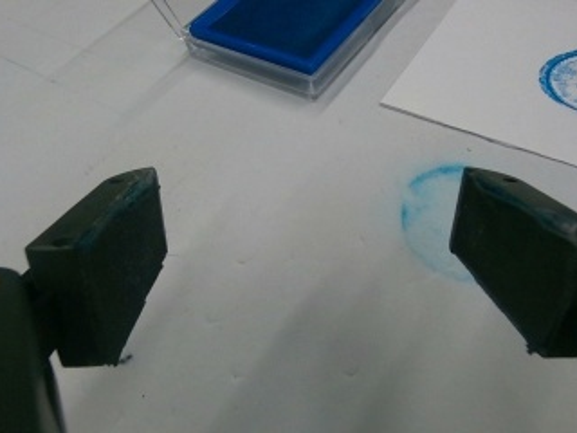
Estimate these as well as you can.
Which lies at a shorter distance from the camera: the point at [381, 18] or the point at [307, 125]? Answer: point at [307, 125]
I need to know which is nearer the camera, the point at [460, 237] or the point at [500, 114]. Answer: point at [460, 237]
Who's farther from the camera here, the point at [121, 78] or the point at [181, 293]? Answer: point at [121, 78]
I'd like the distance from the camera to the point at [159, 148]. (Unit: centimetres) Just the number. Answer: 18.8
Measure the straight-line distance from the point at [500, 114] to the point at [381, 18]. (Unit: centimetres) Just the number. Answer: 8.6
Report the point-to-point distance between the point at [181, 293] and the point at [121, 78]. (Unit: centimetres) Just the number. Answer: 14.6
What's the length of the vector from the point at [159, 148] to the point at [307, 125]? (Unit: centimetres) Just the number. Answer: 7.2
